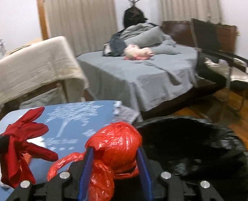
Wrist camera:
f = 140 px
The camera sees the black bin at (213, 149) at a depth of 26.0 cm.
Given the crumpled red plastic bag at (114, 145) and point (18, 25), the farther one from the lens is point (18, 25).
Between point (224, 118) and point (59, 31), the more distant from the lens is point (59, 31).
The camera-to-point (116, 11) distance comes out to 258.4 cm.
